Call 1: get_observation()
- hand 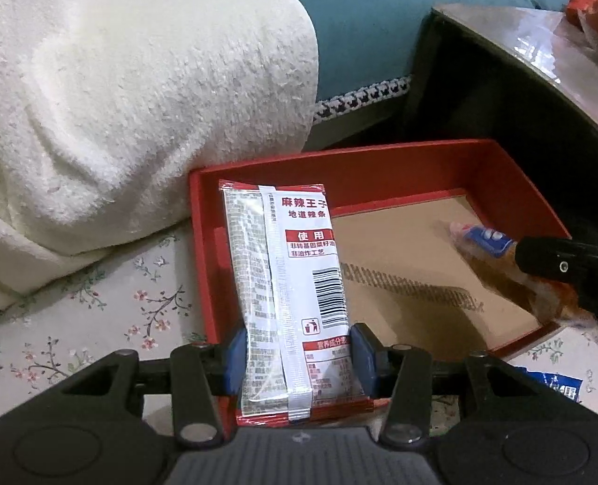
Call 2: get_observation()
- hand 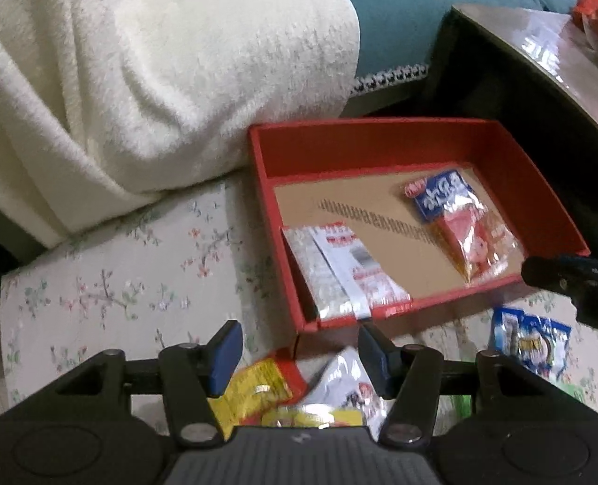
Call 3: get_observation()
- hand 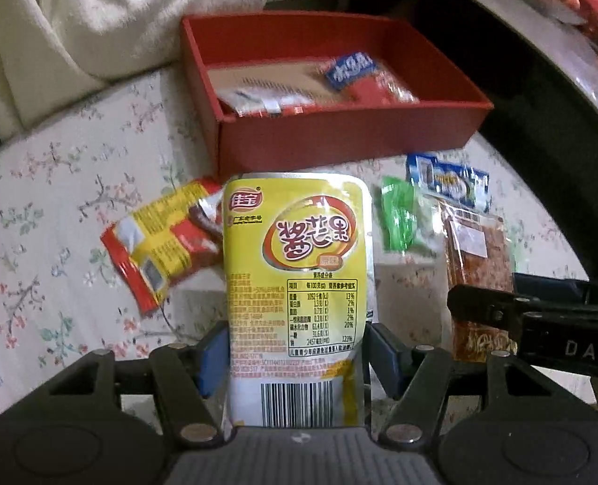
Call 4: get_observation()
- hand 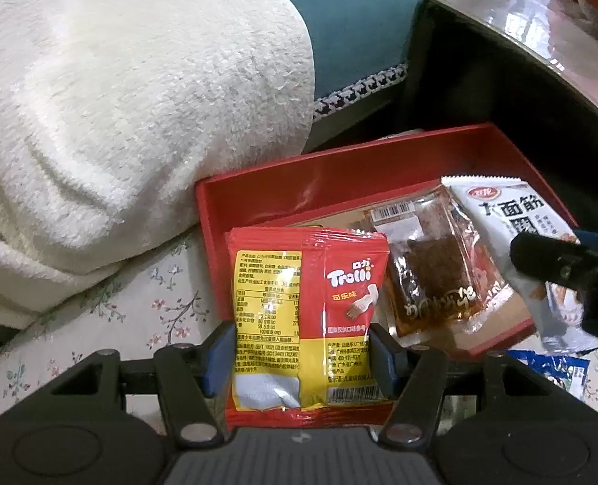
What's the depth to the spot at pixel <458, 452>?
50 millimetres
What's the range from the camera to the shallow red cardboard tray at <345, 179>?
295 millimetres
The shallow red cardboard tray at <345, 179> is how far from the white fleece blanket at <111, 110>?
194 millimetres
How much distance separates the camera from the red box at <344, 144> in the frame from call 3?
288 millimetres
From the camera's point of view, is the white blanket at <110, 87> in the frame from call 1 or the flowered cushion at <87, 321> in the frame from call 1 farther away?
the flowered cushion
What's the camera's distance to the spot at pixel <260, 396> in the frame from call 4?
137 millimetres
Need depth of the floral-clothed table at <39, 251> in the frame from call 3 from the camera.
217 millimetres
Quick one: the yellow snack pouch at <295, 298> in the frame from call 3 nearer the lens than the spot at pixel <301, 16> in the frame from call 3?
yes
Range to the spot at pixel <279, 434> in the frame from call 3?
60 millimetres
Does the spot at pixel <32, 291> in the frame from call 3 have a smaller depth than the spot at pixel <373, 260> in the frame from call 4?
no
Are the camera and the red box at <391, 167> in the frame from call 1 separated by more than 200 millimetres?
yes
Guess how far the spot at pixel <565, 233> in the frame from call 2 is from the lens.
270 millimetres
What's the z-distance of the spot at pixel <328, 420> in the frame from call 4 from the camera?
133 millimetres
